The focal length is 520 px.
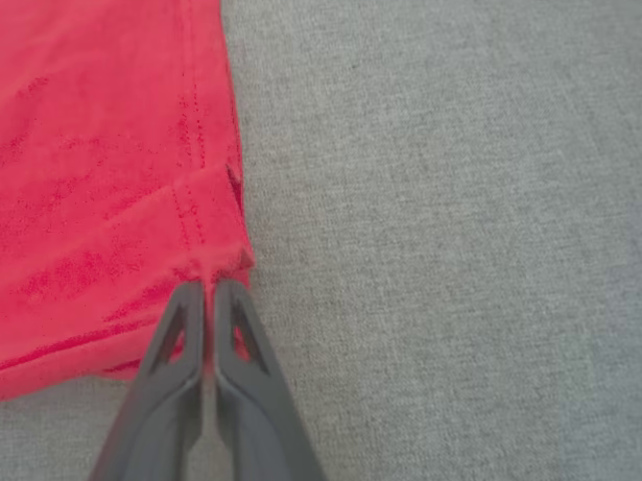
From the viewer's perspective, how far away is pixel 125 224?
0.165m

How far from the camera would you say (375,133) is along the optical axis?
0.192 m

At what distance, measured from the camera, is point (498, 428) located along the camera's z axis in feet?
0.489

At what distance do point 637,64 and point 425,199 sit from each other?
0.104m

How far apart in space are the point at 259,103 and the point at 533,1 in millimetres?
121

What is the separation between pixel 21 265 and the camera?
0.162 metres

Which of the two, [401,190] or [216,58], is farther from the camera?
[216,58]

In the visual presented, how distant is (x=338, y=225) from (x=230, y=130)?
52mm

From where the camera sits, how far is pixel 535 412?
152mm

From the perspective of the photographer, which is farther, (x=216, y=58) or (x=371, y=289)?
(x=216, y=58)

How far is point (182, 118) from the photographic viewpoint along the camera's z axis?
0.191 meters

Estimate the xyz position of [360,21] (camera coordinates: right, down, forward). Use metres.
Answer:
(0.015, -0.087, 0.219)

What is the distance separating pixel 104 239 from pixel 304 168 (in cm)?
7.3

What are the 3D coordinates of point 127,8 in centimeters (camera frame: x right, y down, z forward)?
(-8.3, -10.0, 21.7)

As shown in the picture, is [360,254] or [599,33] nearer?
[360,254]

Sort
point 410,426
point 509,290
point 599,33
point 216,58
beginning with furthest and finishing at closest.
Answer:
point 599,33
point 216,58
point 509,290
point 410,426

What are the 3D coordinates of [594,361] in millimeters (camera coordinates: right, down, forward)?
(77, 35, 160)

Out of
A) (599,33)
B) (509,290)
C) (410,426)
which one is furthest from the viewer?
(599,33)

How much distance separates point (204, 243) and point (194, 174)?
1.01 inches

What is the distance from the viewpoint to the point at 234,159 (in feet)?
0.587

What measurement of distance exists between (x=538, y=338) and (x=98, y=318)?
13.3 centimetres

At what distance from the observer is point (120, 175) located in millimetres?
180

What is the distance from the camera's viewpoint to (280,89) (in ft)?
0.654
